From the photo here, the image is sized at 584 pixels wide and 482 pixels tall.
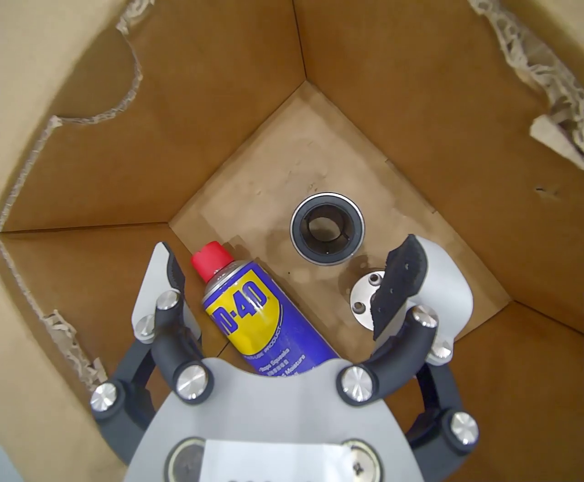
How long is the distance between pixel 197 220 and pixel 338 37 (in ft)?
0.683

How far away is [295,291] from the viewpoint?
0.230m

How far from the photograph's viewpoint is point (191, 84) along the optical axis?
131 mm

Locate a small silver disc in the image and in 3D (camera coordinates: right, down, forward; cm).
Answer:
[362,296], at (7.0, 5.6, 19.3)

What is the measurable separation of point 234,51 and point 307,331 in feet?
0.698

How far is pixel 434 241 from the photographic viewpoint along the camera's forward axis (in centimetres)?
19.8

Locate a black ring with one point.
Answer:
(298,234)

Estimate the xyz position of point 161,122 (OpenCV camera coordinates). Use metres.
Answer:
(-0.080, -0.073, 0.139)

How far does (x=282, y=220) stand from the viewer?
0.744ft

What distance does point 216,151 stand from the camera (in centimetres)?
20.7

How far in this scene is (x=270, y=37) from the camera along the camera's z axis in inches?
5.51

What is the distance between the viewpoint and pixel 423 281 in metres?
0.072

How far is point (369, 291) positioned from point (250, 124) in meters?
0.192

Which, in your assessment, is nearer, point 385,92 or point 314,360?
point 385,92

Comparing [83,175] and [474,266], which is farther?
[474,266]

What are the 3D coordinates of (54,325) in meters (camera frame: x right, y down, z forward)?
(-0.124, 0.049, 0.109)

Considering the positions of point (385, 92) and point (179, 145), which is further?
point (179, 145)

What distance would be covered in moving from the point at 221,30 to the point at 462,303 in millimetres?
174

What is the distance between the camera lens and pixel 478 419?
0.437 ft
